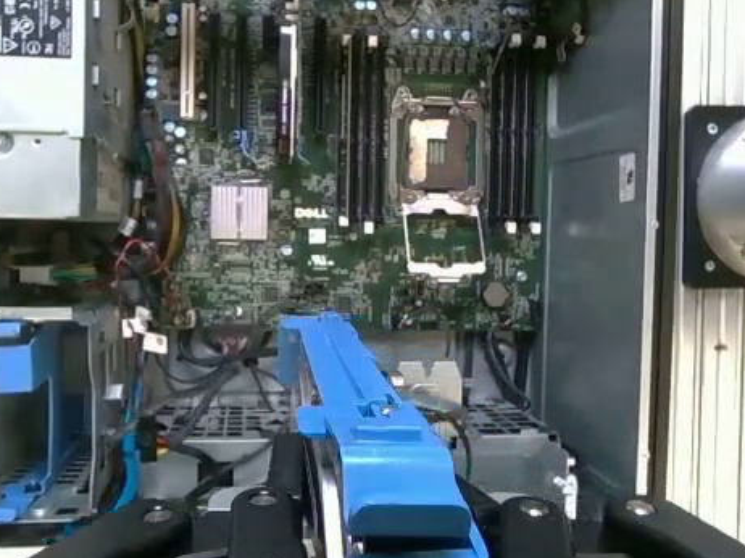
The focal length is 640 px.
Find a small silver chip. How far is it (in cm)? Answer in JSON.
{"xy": [239, 218], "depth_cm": 49.6}
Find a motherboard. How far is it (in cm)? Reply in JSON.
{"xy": [353, 173], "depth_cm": 50.6}
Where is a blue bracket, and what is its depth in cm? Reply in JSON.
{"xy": [400, 492], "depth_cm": 10.3}
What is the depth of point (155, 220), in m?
0.464
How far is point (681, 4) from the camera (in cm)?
36.9
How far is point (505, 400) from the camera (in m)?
0.545
